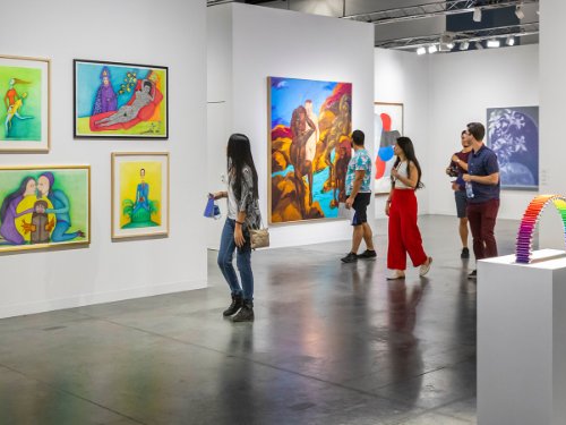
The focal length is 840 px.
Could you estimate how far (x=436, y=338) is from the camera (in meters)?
7.33

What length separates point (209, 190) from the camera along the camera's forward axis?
1392 cm

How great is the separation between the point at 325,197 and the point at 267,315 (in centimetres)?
665

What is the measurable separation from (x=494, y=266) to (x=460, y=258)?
8.62m

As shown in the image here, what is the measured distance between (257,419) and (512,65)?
51.3 ft

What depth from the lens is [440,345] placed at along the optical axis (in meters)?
7.08

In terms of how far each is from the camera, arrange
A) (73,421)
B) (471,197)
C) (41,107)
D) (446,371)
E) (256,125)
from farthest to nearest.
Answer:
(256,125), (471,197), (41,107), (446,371), (73,421)

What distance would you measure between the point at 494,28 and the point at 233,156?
13.8 metres

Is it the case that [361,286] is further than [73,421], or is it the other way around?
[361,286]

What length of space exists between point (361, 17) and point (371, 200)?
5.88m

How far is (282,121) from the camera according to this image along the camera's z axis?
46.3 feet

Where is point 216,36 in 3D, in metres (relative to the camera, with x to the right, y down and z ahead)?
(-1.08, -2.86, 13.71)

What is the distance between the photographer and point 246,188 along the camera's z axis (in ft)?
25.4

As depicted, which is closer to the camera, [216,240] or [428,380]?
[428,380]

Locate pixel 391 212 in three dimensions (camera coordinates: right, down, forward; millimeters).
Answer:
(1359, 0, 10517)

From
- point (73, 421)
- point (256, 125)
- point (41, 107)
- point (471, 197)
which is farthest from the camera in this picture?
point (256, 125)

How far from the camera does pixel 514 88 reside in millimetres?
19018

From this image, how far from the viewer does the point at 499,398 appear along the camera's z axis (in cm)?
407

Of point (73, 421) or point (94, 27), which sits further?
point (94, 27)

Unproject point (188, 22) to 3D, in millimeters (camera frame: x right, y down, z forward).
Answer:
(-1101, -2217, 9811)

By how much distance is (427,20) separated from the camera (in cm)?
2134

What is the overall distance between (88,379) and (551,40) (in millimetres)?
5655

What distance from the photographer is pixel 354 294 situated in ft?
31.3
